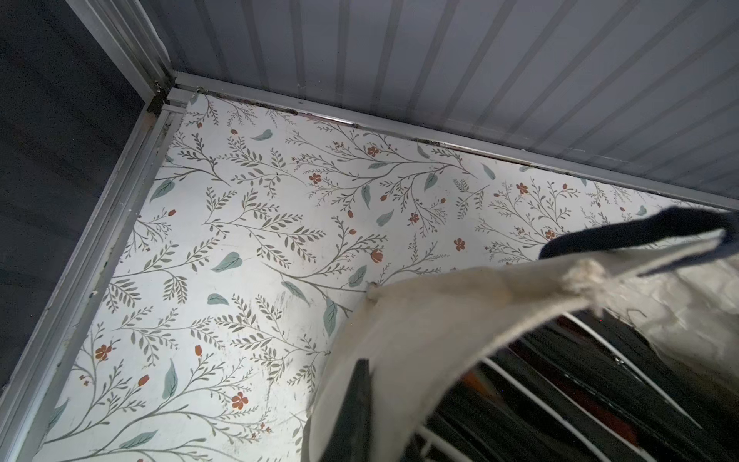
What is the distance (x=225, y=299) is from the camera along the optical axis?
0.286 m

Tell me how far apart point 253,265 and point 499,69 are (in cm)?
38.3

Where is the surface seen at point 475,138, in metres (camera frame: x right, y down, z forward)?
(0.180, -0.145, 0.439)

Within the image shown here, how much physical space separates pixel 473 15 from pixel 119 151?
48.3cm

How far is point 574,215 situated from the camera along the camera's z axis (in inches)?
15.86

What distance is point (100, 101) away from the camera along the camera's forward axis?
328 millimetres

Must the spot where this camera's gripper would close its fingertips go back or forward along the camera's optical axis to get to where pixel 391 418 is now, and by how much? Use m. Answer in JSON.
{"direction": "back", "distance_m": 0.027}

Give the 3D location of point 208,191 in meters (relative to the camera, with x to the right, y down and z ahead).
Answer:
(-0.199, -0.044, 0.322)

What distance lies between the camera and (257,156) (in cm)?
34.8

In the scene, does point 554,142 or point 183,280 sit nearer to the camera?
point 183,280

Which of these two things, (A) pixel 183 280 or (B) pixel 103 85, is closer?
(A) pixel 183 280

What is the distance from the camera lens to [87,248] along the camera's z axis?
1.009ft

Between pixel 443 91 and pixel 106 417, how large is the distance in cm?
50.9

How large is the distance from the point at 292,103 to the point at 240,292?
0.271m

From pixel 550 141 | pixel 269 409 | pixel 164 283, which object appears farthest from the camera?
pixel 550 141

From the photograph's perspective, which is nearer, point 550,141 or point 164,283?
point 164,283

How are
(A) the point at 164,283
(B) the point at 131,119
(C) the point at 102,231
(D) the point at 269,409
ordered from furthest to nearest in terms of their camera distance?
(B) the point at 131,119, (C) the point at 102,231, (A) the point at 164,283, (D) the point at 269,409

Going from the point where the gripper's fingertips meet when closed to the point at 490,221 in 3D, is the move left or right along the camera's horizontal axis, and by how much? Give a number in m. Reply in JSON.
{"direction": "right", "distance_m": 0.176}

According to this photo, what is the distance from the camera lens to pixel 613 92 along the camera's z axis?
344 millimetres

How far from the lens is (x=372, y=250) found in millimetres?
332

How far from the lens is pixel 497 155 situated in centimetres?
42.3

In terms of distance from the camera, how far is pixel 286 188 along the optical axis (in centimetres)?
34.0

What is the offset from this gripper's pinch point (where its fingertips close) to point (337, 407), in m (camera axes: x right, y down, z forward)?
(-0.014, 0.023, 0.019)

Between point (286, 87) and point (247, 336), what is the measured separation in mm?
333

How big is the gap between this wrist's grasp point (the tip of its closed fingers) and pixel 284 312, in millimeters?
222

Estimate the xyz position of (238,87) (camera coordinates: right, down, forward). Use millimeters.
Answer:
(-199, -202, 395)

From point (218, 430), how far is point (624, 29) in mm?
570
